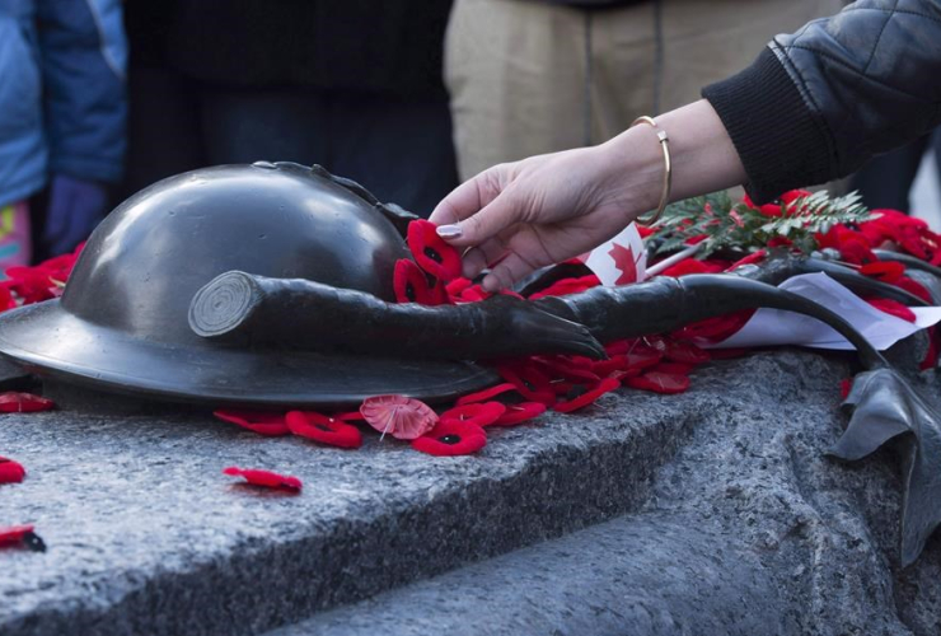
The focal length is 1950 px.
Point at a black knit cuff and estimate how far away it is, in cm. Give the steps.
Pixel: (771, 129)
Edges: (743, 71), (799, 186)
Apparent size = sqrt((799 - 743)**2 + (186 - 71)**2) = 128 px
True size ~ 8.2 cm
Distance = focal length * true size / apparent size = 1950 * 8.2 / 128 = 124.9 cm
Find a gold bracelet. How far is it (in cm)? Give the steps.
Pixel: (665, 168)
Edges: (651, 117), (659, 218)
Apparent size = sqrt((659 - 651)**2 + (218 - 117)**2) = 101 px
True size ~ 6.5 cm
Distance = focal length * true size / apparent size = 1950 * 6.5 / 101 = 125.5 cm
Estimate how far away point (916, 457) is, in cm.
119.7
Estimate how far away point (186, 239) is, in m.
1.165
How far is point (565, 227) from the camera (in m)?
1.275
